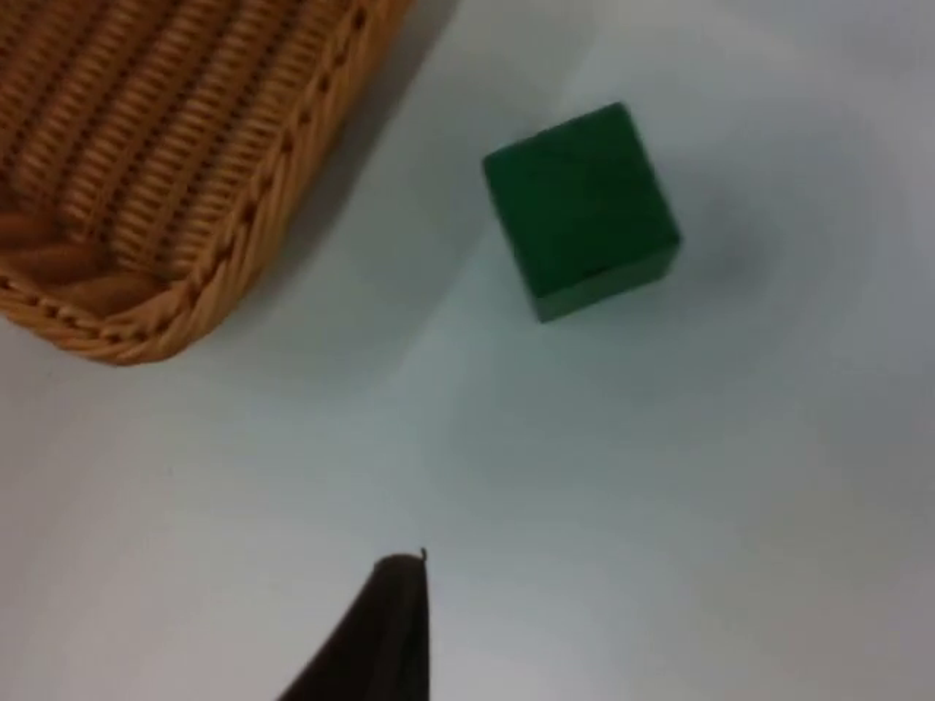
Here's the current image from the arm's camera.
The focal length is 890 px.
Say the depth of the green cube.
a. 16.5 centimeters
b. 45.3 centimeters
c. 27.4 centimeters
c.
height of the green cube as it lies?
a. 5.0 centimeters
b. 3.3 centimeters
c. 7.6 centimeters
a.
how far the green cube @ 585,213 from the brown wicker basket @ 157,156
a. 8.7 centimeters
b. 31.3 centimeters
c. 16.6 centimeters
c.
